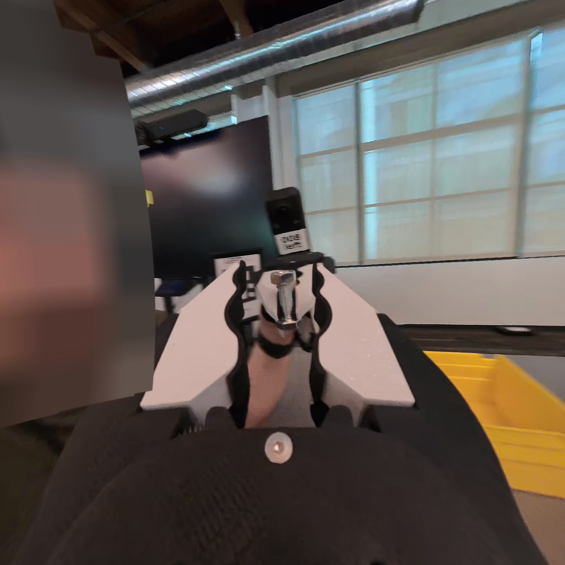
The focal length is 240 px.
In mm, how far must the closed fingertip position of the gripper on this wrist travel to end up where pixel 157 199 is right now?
1925

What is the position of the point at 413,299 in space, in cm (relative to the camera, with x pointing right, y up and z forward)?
(151.1, -19.8, 272.6)

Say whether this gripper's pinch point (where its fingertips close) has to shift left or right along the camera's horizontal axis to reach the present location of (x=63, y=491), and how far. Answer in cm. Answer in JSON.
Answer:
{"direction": "left", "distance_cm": 4.2}

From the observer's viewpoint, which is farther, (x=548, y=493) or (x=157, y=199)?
(x=157, y=199)

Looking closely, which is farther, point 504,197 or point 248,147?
point 504,197

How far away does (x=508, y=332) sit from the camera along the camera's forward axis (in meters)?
2.380

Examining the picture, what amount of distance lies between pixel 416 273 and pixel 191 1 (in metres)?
3.406

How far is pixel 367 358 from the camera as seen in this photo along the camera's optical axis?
7.3cm

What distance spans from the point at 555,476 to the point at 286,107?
3367 mm

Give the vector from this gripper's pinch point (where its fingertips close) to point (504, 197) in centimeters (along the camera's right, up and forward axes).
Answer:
(226.6, 85.1, 226.6)

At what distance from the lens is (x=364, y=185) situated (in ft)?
9.049

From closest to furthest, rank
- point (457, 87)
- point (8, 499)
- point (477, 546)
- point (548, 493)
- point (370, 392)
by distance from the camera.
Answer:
point (477, 546) < point (370, 392) < point (8, 499) < point (548, 493) < point (457, 87)

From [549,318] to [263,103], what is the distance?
373.7 cm

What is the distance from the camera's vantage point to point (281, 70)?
2175 millimetres

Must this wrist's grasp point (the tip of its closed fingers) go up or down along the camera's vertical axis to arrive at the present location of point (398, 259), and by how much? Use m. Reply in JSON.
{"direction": "up", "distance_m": 0.249}

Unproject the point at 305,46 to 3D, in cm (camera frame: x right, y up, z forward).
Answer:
(19.2, 198.6, 199.8)

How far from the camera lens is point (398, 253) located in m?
2.770

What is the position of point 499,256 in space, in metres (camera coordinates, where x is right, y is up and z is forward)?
(2.297, 0.272, 2.506)

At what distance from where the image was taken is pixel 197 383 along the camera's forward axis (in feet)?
0.218

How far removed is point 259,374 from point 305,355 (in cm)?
38.2

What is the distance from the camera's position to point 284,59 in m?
2.083

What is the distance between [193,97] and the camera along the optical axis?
8.033ft

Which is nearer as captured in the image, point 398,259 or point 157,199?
point 157,199

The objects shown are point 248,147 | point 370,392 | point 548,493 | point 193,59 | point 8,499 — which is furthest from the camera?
point 193,59

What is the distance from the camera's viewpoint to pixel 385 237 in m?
2.785

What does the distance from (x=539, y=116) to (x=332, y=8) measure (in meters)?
2.163

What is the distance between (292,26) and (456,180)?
211.4 centimetres
